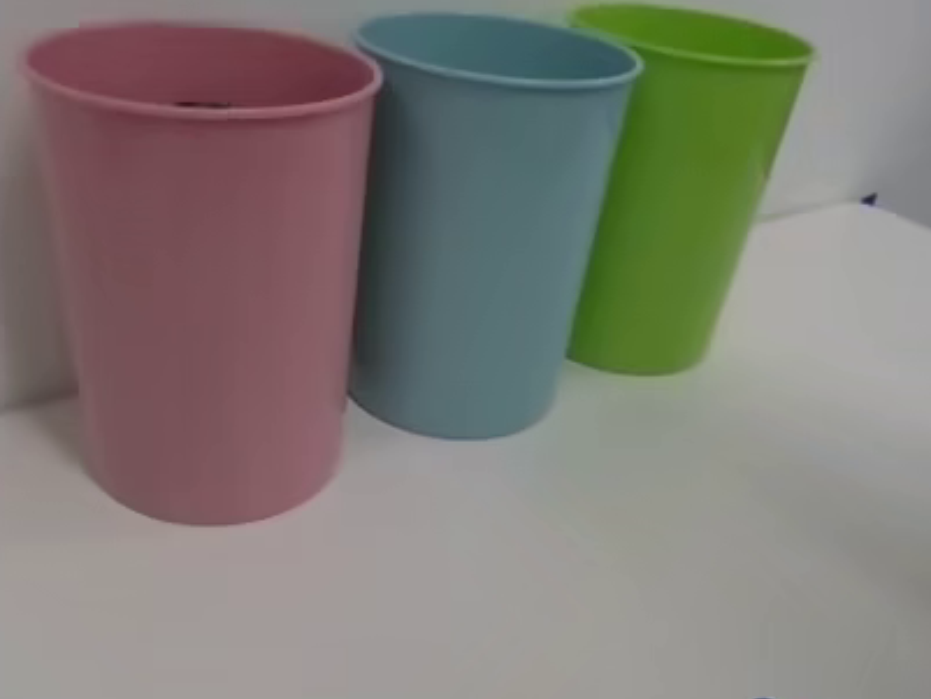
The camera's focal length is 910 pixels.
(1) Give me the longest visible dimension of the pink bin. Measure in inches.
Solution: Tip to tip, the pink bin measures about 10.4 inches.
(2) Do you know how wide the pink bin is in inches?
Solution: Side to side, the width of the pink bin is about 5.7 inches.
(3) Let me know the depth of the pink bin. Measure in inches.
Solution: From where the picture was taken, the pink bin is about 15.5 inches away.
